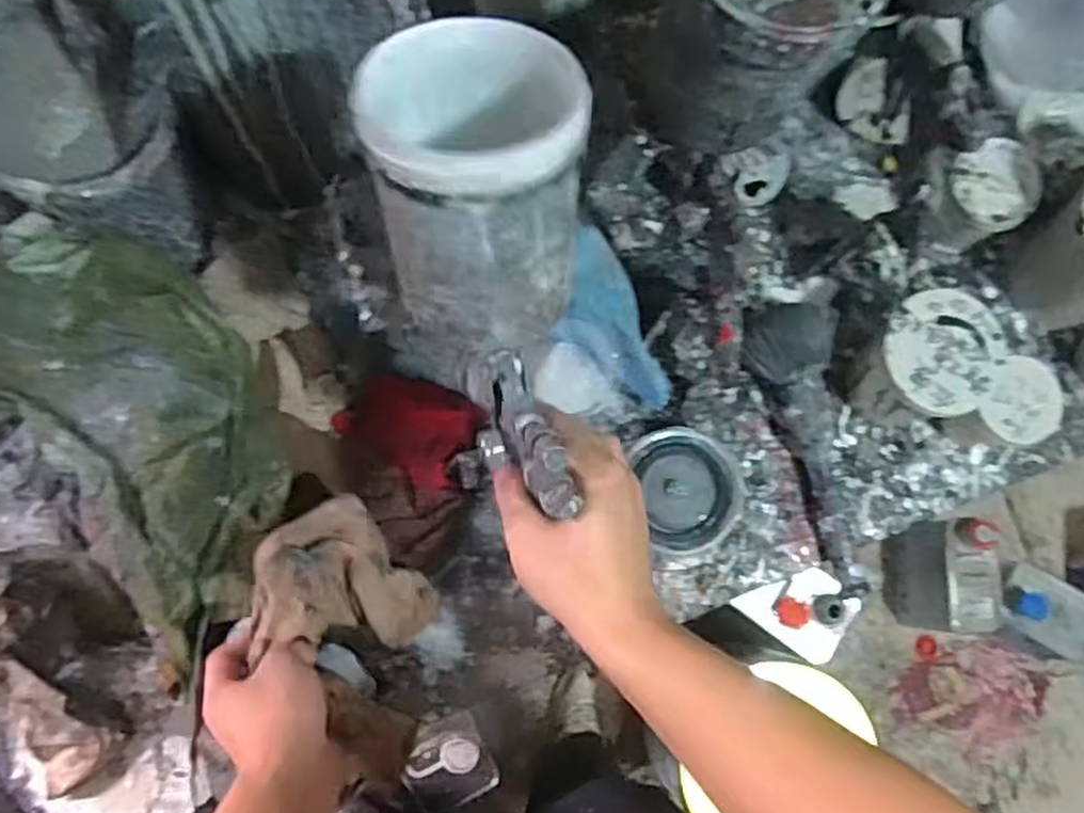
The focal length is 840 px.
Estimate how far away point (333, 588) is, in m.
0.541
